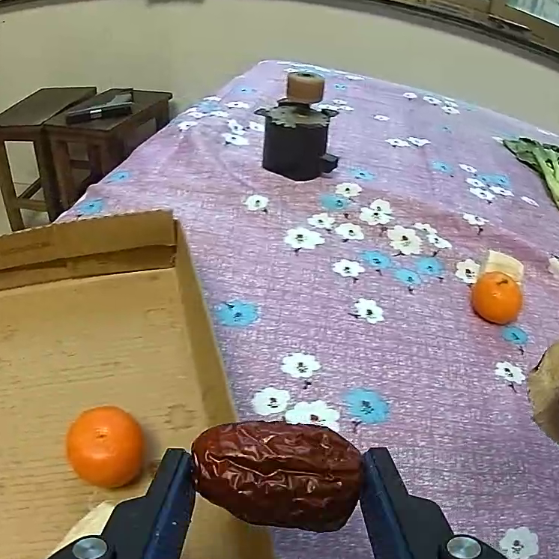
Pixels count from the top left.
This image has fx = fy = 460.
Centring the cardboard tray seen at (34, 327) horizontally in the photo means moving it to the right.
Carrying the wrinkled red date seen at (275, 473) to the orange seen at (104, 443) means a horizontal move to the left in the frame.
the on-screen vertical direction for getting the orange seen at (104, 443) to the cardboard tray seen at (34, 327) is up
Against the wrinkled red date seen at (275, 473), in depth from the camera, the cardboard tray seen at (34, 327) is farther.
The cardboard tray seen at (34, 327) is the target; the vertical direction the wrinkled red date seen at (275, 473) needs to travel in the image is up.
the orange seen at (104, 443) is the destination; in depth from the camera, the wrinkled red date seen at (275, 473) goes farther
